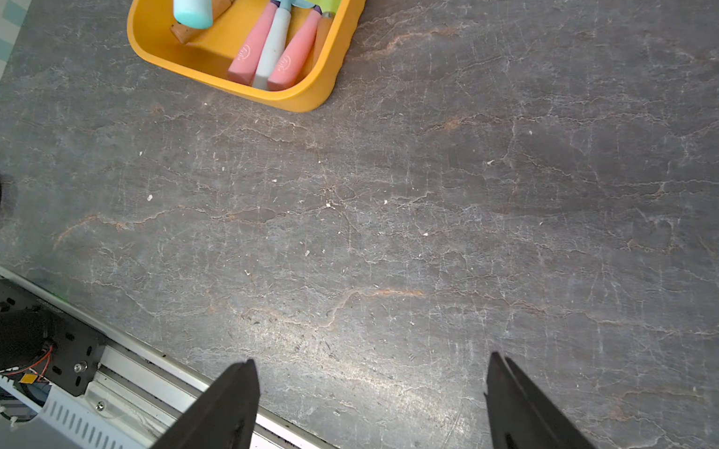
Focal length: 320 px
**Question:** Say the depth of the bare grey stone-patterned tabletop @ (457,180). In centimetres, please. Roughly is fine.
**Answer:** 32 cm.

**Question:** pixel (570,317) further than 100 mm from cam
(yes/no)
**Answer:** Yes.

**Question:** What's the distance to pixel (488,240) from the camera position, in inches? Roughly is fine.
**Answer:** 12 in.

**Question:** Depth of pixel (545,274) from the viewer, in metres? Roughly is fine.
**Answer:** 0.30 m.

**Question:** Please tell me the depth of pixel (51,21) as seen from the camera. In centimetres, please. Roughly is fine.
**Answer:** 48 cm.

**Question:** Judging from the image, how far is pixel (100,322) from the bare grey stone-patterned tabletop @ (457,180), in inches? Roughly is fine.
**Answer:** 18 in.

